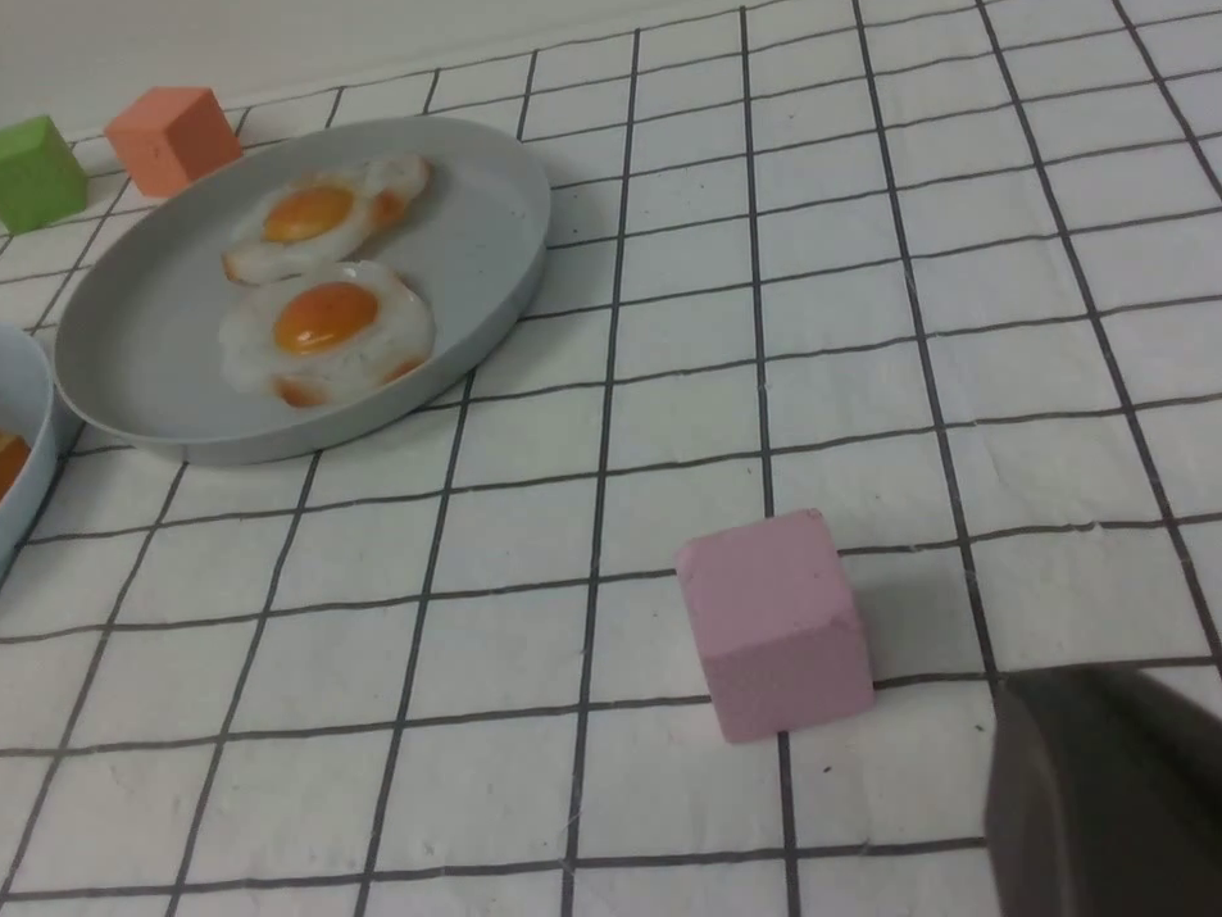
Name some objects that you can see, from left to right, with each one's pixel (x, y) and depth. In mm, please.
gray plate: [136, 354]; 430 mm
orange cube: [168, 139]; 496 mm
fried egg: [313, 221]; 454 mm
fried egg: [334, 334]; 405 mm
pink cube: [777, 630]; 245 mm

